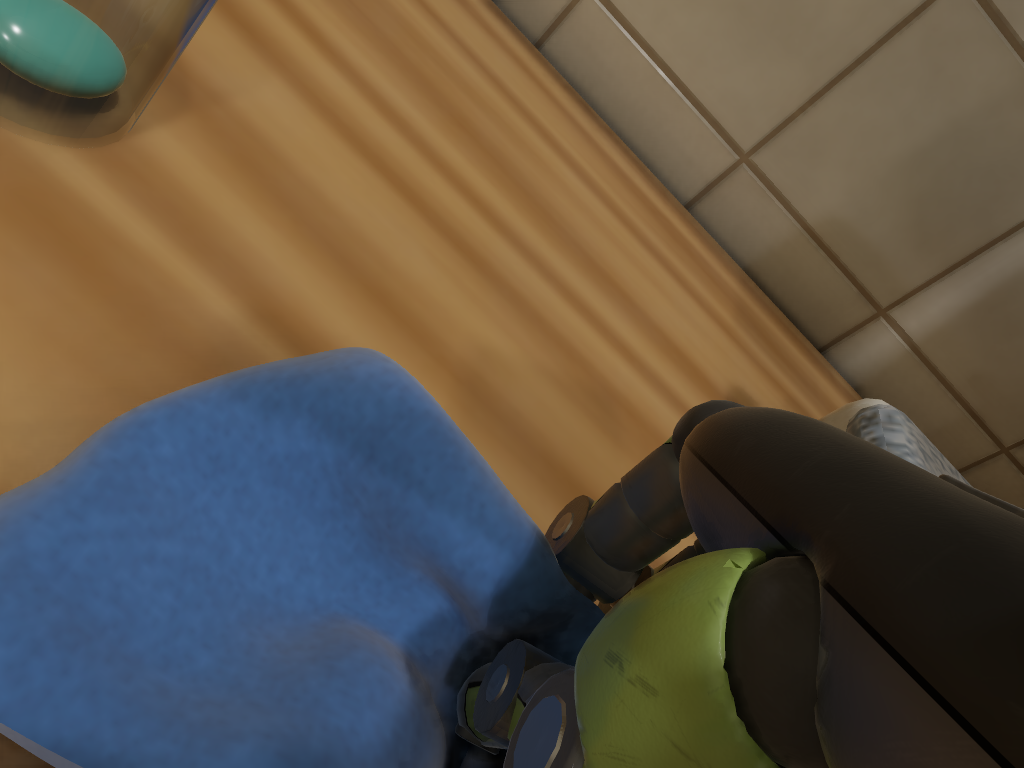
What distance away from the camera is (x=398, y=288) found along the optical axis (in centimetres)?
25.5

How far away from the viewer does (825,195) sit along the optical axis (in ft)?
1.641

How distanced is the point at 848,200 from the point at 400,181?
34.1cm

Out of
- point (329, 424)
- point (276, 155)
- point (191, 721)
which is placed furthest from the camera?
point (276, 155)

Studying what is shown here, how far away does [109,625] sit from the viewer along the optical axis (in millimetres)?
122

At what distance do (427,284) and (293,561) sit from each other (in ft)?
0.461

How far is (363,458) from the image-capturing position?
14.6 cm

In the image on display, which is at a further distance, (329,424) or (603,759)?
(329,424)

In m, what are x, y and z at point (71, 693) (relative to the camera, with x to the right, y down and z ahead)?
(-0.066, 0.046, 0.111)

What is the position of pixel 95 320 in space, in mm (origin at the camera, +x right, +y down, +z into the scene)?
(-97, -15, 172)

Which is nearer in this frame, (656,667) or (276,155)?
(656,667)

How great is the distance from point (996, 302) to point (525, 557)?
496 millimetres

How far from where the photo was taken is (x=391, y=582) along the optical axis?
14.9 cm

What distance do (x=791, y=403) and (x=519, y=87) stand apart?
251 millimetres

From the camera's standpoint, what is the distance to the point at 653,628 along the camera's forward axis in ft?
0.296

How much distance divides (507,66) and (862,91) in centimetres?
22.1

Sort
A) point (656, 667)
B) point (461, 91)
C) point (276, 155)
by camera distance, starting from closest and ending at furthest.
point (656, 667)
point (276, 155)
point (461, 91)

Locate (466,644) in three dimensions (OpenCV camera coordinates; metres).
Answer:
(-0.010, 0.055, 0.156)

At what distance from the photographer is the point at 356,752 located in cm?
12.0

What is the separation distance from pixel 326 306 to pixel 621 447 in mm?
131

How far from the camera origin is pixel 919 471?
9.4cm

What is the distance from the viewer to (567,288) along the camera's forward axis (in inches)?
13.36

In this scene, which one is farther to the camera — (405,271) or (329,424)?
(405,271)
